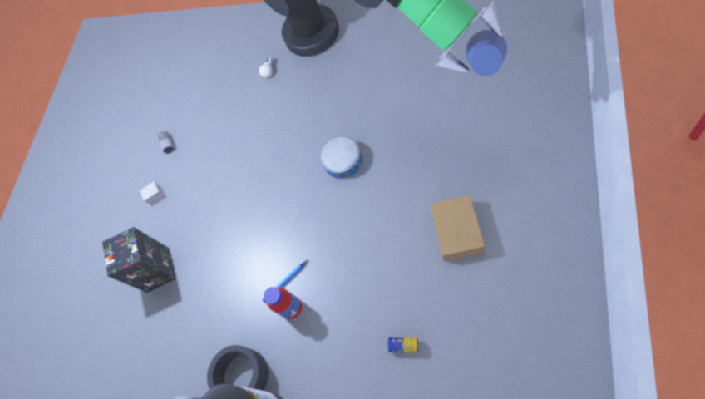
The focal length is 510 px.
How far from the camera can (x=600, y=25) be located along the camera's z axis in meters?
0.925

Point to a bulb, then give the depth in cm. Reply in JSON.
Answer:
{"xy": [266, 67], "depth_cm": 119.2}

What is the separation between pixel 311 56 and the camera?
120.8 cm

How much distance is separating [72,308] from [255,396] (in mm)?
539

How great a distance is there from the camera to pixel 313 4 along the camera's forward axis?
112.9cm

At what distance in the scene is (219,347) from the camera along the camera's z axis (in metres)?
0.967

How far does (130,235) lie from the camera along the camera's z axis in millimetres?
964

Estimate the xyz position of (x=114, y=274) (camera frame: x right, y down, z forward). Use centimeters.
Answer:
(-44.1, 13.9, 94.3)

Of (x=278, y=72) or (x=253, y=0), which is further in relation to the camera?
(x=253, y=0)

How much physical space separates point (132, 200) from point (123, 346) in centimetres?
32.6

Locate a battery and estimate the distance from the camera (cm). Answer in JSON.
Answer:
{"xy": [402, 344], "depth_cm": 86.7}

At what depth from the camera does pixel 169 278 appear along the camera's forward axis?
3.388ft

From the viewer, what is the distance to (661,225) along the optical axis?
1494 millimetres

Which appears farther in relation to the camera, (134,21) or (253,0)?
(253,0)

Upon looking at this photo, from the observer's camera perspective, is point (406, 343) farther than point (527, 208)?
No

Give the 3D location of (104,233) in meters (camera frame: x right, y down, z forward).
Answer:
(-0.555, 0.077, 1.138)

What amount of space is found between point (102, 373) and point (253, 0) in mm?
1783

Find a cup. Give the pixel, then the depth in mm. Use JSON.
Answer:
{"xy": [485, 52], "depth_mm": 782}

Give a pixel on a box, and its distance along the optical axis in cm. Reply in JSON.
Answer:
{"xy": [457, 228], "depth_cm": 92.1}

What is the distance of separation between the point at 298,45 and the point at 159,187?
17.90 inches

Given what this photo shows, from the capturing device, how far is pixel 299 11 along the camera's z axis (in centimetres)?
111.9
